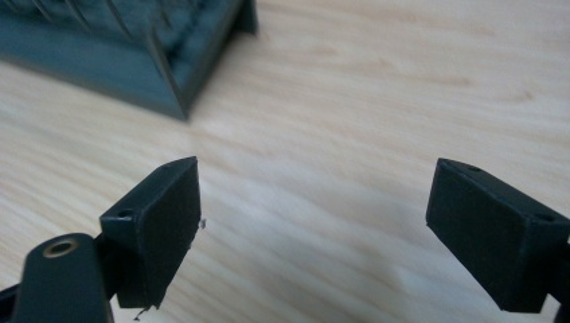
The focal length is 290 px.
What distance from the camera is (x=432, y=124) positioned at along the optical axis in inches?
6.23

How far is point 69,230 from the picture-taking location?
0.438 feet

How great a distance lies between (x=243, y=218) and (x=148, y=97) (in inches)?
3.54

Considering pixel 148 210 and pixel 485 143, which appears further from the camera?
pixel 485 143

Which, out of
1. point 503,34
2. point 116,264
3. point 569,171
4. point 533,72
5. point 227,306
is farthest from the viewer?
point 503,34

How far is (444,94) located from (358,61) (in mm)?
57

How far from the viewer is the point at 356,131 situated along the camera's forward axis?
6.24 inches

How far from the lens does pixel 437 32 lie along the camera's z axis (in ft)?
0.672

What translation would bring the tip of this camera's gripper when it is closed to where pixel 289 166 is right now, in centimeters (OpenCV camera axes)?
(-0.6, -0.4, 3.6)

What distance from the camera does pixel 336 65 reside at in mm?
190

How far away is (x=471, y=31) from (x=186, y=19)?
0.631 feet

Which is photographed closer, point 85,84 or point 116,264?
point 116,264

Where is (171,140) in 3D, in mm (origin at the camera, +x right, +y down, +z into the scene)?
(-63, -11, 161)

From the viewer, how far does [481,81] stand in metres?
0.175

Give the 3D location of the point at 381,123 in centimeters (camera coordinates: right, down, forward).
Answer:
(5.3, -2.1, 16.1)

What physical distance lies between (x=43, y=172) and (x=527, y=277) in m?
0.203

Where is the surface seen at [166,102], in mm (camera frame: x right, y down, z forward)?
(-65, -32, 161)

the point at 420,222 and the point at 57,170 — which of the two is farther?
the point at 57,170

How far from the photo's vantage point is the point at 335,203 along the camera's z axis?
135mm

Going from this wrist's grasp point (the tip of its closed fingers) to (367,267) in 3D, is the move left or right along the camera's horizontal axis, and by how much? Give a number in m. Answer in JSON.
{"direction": "right", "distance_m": 0.025}

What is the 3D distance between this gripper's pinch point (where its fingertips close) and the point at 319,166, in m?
0.036

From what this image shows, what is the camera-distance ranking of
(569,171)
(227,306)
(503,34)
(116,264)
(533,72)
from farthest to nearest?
(503,34) → (533,72) → (569,171) → (227,306) → (116,264)

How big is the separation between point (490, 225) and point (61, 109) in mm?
223

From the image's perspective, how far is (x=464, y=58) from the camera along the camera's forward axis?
188 millimetres

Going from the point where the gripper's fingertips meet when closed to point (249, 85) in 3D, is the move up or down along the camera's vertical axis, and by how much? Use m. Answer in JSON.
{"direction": "up", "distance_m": 0.054}

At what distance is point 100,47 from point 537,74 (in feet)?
0.886

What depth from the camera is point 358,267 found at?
0.119 metres
